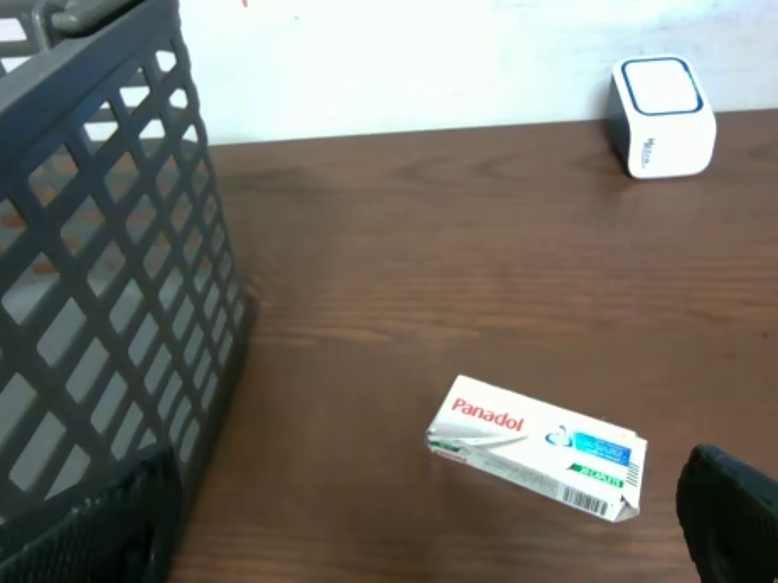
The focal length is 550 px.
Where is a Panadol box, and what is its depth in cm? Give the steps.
Location: (538, 445)
Edges: (440, 408), (640, 483)
Apparent size = √((640 − 440)² + (483 − 408)²) = 214 px
Real size ≈ 12.7 cm
Depth = focal length × real size ÷ apparent size = 550 × 12.7 ÷ 214 = 32.6 cm
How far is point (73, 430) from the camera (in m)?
0.210
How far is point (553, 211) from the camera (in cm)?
54.9
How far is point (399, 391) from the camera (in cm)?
40.0
